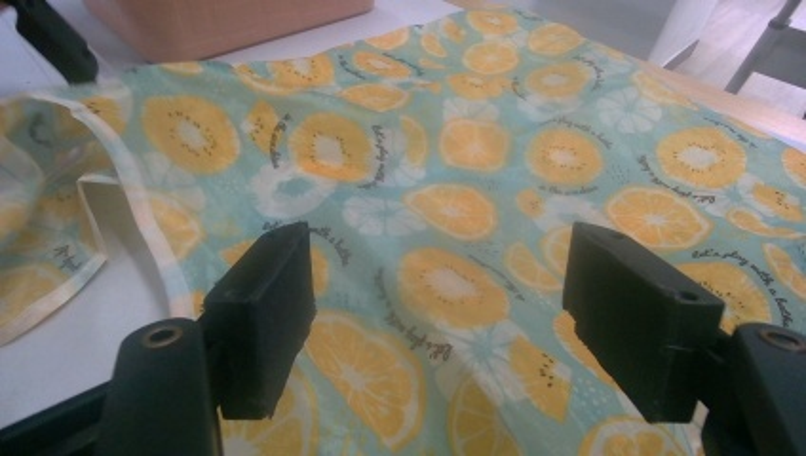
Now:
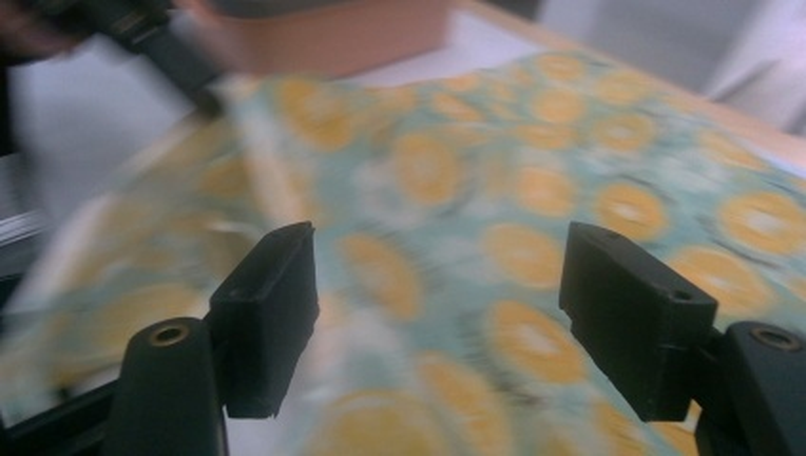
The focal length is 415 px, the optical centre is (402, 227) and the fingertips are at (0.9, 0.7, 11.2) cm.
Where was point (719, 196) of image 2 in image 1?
[655, 135]
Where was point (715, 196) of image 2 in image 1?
[652, 135]
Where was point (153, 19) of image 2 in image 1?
out of view
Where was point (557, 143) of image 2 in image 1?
[492, 92]
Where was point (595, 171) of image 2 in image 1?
[531, 119]
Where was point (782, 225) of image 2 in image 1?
[718, 159]
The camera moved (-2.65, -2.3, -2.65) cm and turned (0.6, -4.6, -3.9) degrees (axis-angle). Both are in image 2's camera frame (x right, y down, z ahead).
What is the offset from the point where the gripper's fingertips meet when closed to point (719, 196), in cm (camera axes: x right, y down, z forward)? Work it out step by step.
Match in image 1: (655, 135)
Lens distortion: small
Corrected for the turn = (655, 135) rotated by (-0.6, 4.6, 3.9) degrees = (709, 154)
Disparity in y = 154 - 196 = -42 px
Pixels from centre = 154 - 227 = -73 px
Depth = (focal length * move down - pixels from centre * move ahead) / disparity = (415 * (-2.3) - (-73) * (-2.65)) / (-42) = (-954.5 - 193.45) / (-42) = -1147.95 / (-42) = 27.3 cm
Right of the camera ~ 21.1 cm
Down from the camera ~ -2.1 cm
Offset = (right, down, depth) - fingertips = (21.1, -2.1, 27.3) - (0.9, 0.7, 11.2) = (20.2, -2.8, 16.1) cm
Between the fingers? no
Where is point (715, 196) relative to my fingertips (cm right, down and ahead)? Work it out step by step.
Match in image 1: (652, 135)
Lens distortion: small
Corrected for the turn = (652, 135) rotated by (-0.6, 4.6, 3.9) degrees = (705, 154)
Disparity in y = 154 - 196 = -42 px
Pixels from centre = 154 - 227 = -73 px
Depth = (focal length * move down - pixels from centre * move ahead) / disparity = (415 * (-2.3) - (-73) * (-2.65)) / (-42) = (-954.5 - 193.45) / (-42) = -1147.95 / (-42) = 27.3 cm
Right of the camera ~ 20.8 cm
Down from the camera ~ -2.1 cm
Offset = (right, down, depth) - fingertips = (20.8, -2.1, 27.3) - (0.9, 0.7, 11.2) = (19.9, -2.8, 16.1) cm
Between the fingers? no
